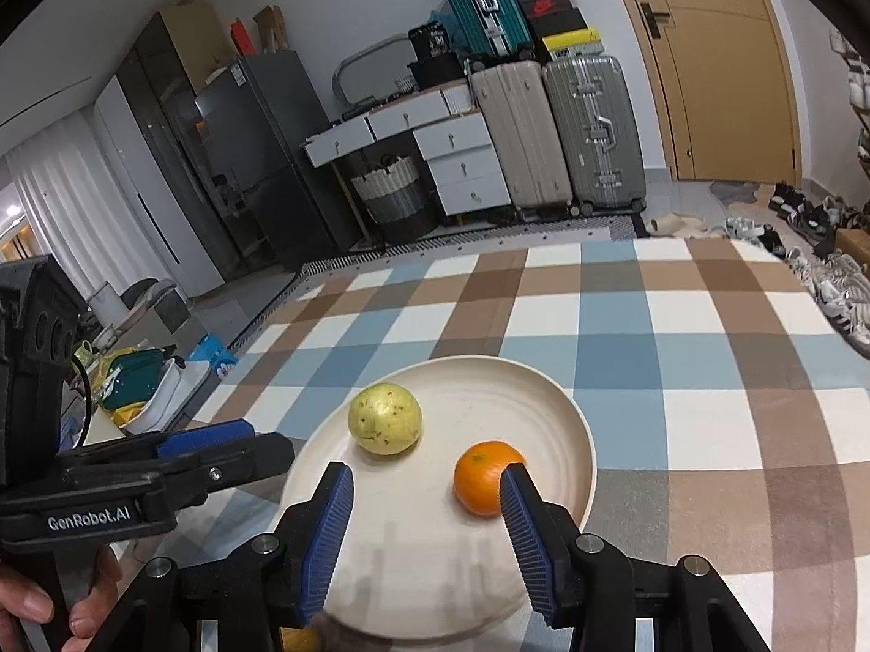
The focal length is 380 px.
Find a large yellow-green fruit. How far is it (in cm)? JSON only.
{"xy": [382, 414], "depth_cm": 23.7}
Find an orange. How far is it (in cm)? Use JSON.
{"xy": [481, 466], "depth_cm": 19.1}
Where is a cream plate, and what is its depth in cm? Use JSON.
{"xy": [423, 568], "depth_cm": 19.3}
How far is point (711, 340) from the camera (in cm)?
23.5
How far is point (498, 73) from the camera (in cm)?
116.5
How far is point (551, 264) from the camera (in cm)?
39.5
